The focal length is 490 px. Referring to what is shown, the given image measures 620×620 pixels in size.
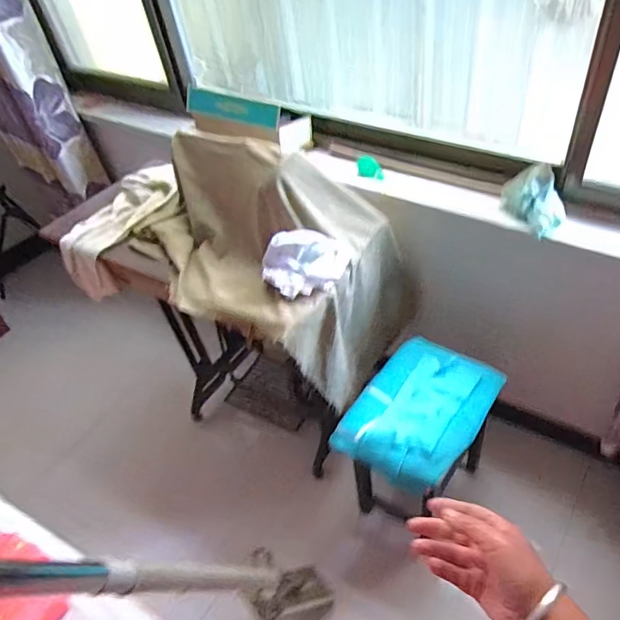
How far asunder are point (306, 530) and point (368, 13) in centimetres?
191.2

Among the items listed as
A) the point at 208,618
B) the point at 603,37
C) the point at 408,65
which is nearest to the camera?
the point at 603,37

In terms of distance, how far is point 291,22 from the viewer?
7.677 feet

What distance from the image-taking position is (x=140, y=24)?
2374 mm

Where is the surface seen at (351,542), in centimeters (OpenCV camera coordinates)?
(12.6, 71.2, 140.8)

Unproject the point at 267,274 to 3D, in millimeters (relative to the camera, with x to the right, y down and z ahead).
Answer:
(-85, -68, 1093)

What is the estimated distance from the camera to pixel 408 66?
2024mm

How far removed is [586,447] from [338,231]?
1.00 m

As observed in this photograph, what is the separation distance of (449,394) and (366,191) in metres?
0.61

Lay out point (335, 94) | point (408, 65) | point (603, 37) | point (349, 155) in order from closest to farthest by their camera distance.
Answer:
point (603, 37)
point (349, 155)
point (408, 65)
point (335, 94)

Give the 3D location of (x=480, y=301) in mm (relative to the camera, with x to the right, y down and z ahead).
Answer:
(543, -22, 1508)

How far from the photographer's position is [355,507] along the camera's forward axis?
146.2 cm

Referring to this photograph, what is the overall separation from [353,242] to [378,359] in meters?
0.47

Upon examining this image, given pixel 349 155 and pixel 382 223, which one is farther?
pixel 349 155

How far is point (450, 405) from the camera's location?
45.33 inches

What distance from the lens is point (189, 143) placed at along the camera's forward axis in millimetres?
1201

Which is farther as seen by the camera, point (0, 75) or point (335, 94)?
point (335, 94)

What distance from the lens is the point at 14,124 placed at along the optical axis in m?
1.95

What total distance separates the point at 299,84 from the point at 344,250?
1.60 metres

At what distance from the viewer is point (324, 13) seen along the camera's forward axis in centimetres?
220.9

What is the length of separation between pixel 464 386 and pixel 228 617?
93.5cm

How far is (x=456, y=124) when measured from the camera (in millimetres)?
1975

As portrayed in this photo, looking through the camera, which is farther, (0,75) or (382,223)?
(0,75)
